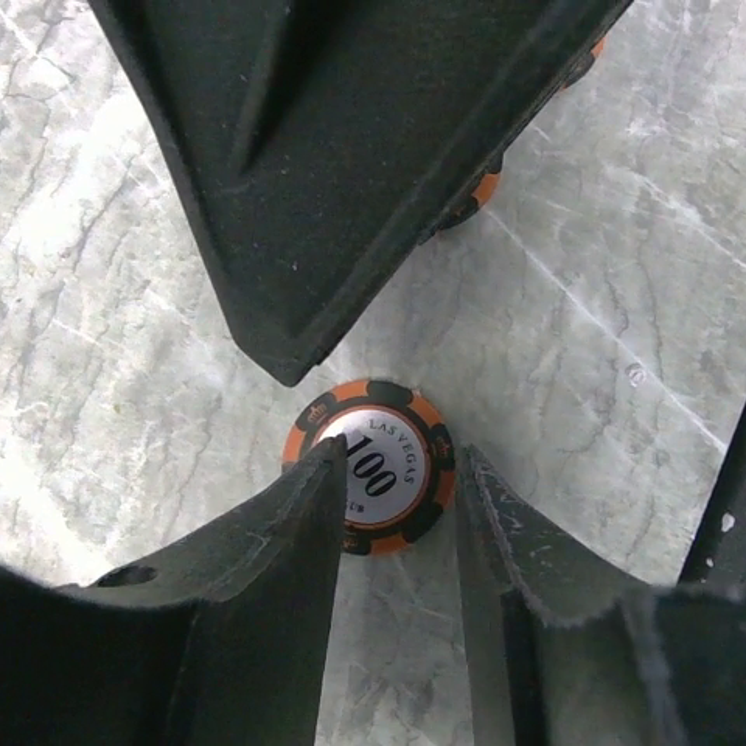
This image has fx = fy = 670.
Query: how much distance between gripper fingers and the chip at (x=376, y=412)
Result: 0.5 inches
